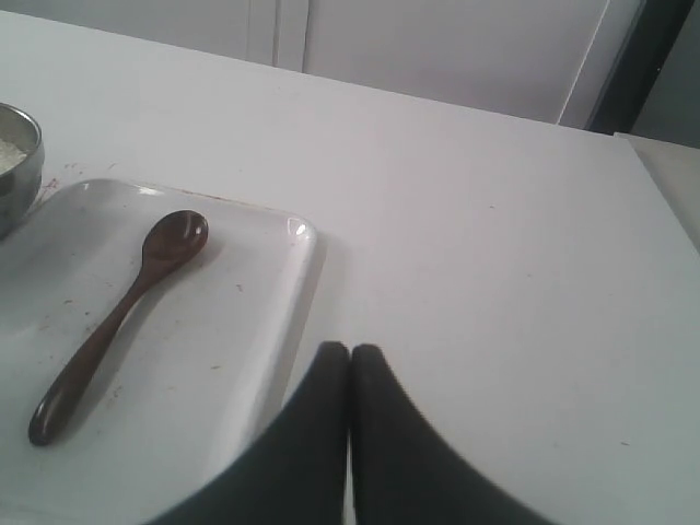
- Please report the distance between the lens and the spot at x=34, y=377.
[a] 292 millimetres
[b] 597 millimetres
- a
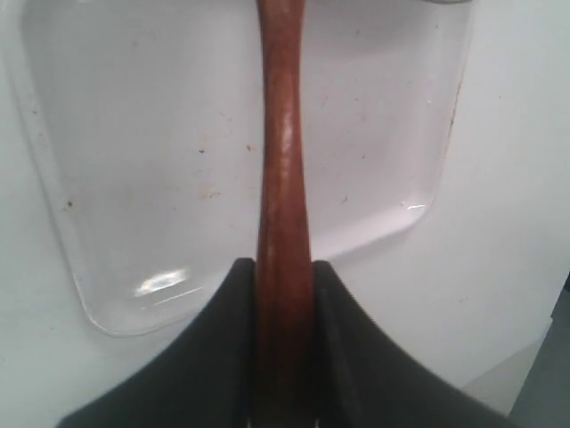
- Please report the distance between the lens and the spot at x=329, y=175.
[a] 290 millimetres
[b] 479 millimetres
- a
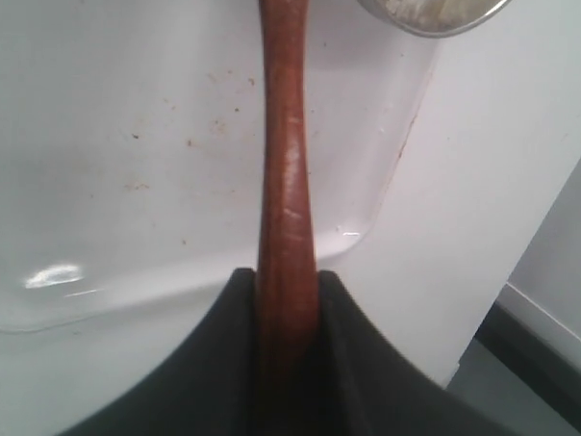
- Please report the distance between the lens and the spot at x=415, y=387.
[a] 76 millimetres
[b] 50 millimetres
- a
